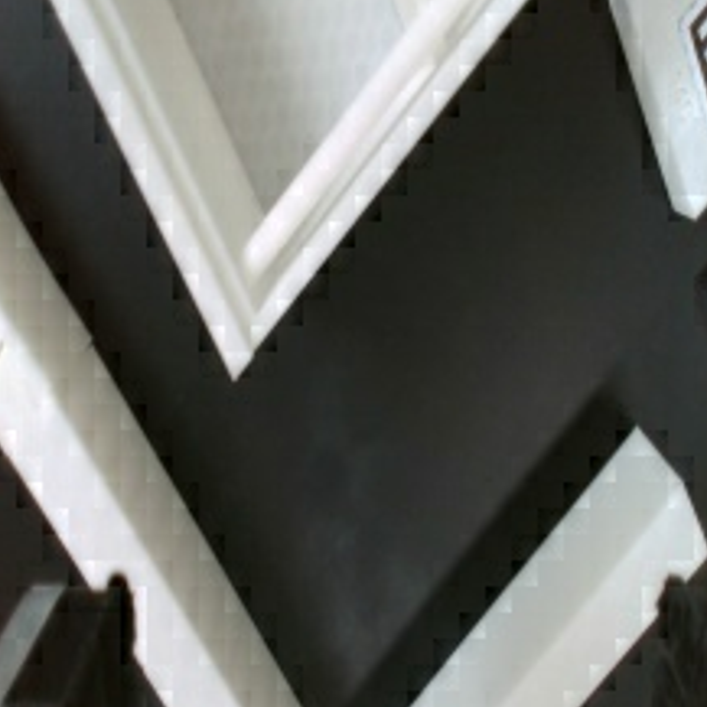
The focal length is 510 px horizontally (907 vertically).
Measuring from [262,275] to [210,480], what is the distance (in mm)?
83

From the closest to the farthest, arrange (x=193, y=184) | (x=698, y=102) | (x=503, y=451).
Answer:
1. (x=193, y=184)
2. (x=698, y=102)
3. (x=503, y=451)

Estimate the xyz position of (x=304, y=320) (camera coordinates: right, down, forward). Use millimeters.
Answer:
(-19, -7, 195)

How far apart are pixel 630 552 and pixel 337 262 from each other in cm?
12.0

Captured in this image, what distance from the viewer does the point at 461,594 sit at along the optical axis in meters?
0.217

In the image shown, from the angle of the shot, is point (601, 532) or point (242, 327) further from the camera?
point (601, 532)

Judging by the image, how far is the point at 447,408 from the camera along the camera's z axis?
7.98 inches

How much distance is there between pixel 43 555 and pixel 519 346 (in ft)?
0.638

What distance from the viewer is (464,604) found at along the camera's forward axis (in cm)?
21.8

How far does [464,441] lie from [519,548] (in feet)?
0.122

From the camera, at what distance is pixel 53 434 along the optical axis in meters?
0.171

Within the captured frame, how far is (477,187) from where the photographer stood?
7.44 inches

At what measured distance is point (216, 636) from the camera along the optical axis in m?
0.192

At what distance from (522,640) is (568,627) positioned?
1.8 centimetres

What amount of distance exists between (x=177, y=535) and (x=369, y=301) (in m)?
0.088

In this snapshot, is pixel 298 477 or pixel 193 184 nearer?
pixel 193 184

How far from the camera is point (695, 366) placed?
0.203 meters

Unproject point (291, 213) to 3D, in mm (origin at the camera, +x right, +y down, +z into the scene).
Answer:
(-16, -21, 137)

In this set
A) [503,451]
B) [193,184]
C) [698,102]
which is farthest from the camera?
[503,451]

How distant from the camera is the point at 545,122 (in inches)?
7.32

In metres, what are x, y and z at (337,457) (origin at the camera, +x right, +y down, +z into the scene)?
(-0.006, 0.023, 0.205)

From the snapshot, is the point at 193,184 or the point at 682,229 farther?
the point at 682,229

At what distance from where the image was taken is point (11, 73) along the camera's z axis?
17.9 centimetres
